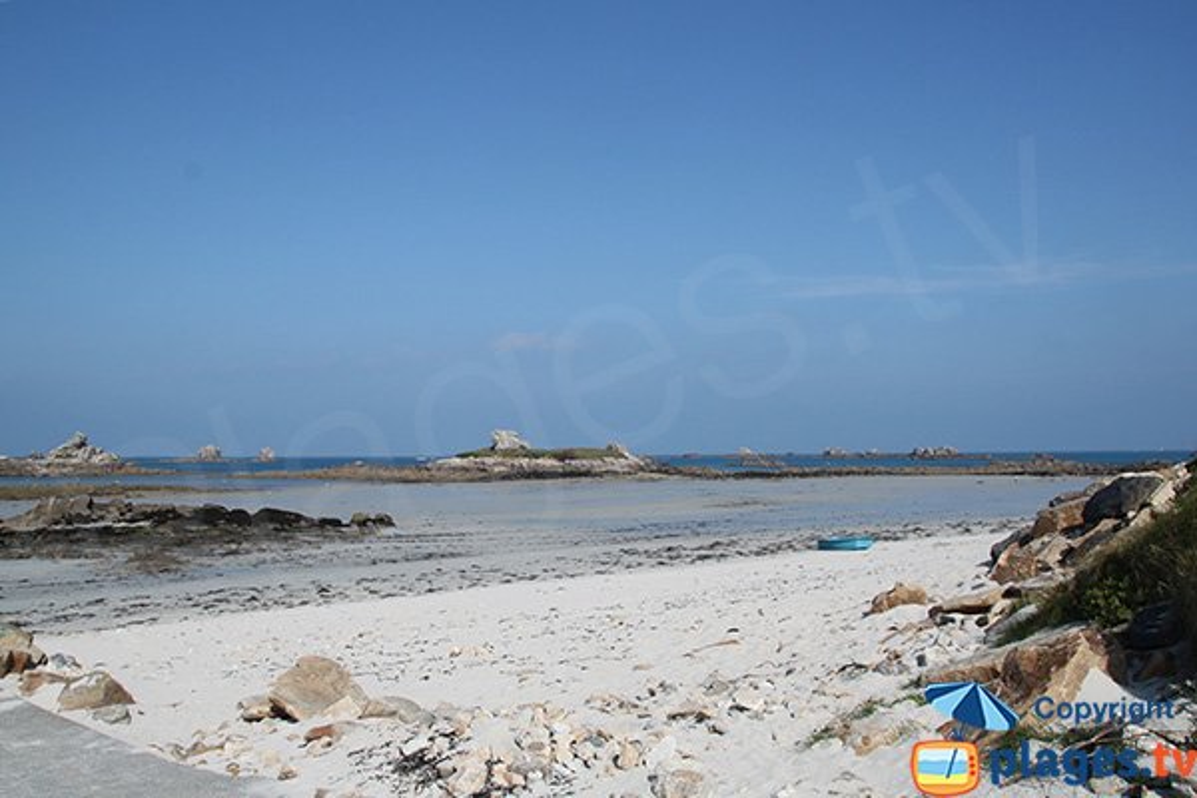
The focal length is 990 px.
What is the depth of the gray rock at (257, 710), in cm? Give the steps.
Opposite edges: (238, 708), (274, 709)
Actual span ≈ 37.7 cm
Apparent span = √((274 − 238)² + (709 − 708)²) = 36 px
Distance from the camera = focal length × actual span / apparent span = 990 × 37.7 / 36 = 1036.8 cm
